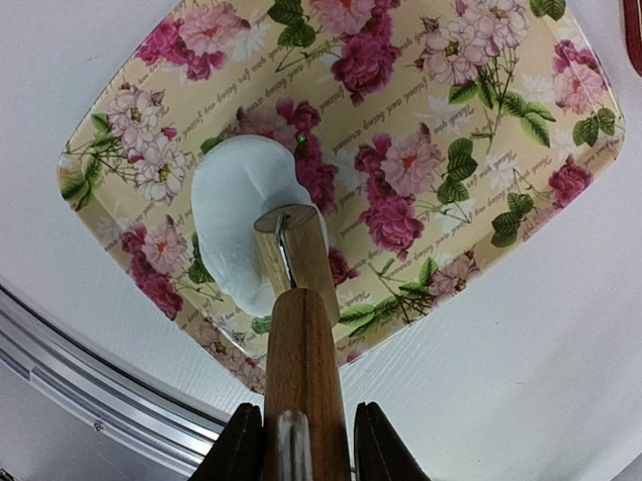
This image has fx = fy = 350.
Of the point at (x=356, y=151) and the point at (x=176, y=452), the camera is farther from the point at (x=176, y=452).
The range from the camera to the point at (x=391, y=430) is 0.076 metres.
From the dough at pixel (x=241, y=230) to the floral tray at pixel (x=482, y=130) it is 0.137 metres.
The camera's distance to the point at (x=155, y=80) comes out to 0.163 metres.
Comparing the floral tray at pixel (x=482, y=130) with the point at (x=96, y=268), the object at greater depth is the point at (x=96, y=268).
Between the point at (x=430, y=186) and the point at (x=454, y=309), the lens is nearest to the point at (x=430, y=186).
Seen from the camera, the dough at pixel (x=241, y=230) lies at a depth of 0.163 metres.
